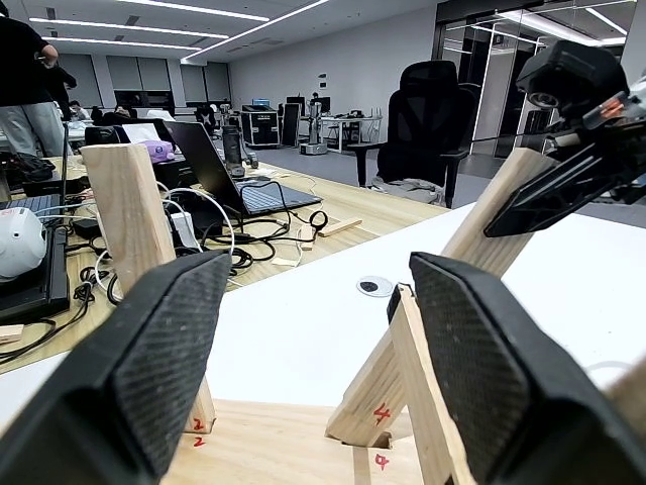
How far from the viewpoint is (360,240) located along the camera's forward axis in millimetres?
680

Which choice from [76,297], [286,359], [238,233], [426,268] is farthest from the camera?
[238,233]

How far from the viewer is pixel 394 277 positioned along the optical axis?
1.725ft

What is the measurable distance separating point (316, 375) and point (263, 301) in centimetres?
16.7

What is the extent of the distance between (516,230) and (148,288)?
0.646 ft

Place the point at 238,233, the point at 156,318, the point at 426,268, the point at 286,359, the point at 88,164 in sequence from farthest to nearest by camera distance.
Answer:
1. the point at 238,233
2. the point at 286,359
3. the point at 88,164
4. the point at 426,268
5. the point at 156,318

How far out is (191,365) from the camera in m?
0.074

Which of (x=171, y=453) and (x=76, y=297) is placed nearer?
(x=171, y=453)

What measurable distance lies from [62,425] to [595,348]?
495mm

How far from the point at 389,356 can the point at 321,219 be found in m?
0.619

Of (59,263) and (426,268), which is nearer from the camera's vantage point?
(426,268)

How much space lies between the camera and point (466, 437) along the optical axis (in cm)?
6.5

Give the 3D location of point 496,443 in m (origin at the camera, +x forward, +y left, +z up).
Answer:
(0.055, -0.032, -0.035)

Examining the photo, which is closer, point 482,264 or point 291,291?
point 482,264

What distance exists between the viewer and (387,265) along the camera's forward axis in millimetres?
566

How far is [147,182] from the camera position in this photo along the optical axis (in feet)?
0.548

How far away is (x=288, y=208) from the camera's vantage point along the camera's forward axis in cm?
88.8

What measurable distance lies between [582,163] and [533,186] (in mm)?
29

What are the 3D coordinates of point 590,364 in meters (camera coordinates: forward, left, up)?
(0.344, -0.304, -0.129)

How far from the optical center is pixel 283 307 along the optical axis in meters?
0.452

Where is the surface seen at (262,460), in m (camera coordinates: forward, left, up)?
(0.227, 0.043, -0.156)

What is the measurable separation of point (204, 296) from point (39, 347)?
458 millimetres

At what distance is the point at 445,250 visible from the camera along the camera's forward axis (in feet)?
0.680
